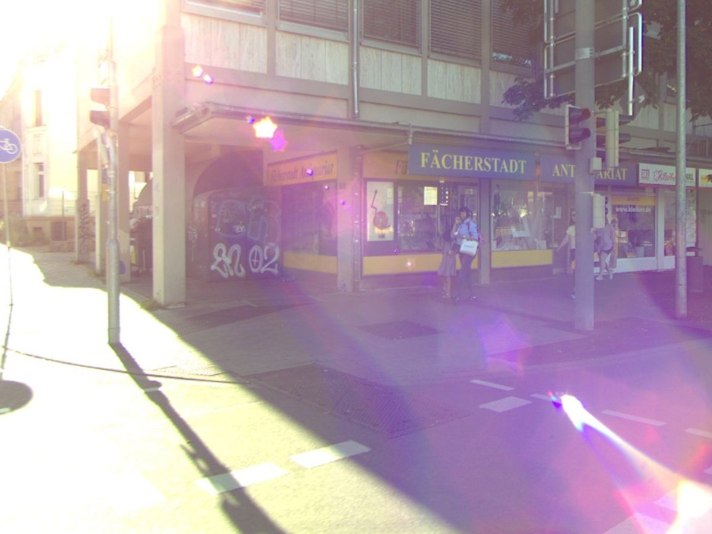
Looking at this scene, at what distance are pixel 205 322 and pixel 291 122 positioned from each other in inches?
129

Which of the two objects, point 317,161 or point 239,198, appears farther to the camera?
point 239,198

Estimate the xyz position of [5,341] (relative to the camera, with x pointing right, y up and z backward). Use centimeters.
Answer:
(-460, -93, -822)

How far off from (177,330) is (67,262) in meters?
13.8

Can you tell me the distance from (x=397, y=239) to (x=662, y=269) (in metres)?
7.89

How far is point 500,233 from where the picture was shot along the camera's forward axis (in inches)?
629

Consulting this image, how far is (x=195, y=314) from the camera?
966 centimetres

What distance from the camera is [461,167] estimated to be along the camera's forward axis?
11.6 m

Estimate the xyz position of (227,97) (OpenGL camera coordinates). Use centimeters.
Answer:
(-231, 294, -1083)

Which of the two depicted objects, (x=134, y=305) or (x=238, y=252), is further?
(x=238, y=252)

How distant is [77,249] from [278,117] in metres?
13.6

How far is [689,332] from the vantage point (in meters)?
8.51

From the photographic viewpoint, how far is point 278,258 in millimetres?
15028

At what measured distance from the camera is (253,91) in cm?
1108

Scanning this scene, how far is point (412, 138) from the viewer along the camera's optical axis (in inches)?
430

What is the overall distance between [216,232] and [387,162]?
14.5 feet

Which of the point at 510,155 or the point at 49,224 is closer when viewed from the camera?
the point at 510,155

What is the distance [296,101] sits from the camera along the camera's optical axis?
11497 mm

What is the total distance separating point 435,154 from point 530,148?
261 centimetres

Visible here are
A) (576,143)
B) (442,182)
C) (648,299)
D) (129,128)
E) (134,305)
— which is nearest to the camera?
(576,143)

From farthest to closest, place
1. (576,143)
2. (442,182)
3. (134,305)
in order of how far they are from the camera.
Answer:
(442,182) → (134,305) → (576,143)

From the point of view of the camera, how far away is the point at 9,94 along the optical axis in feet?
187

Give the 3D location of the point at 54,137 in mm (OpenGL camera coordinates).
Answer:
(-15326, 6385, -31111)
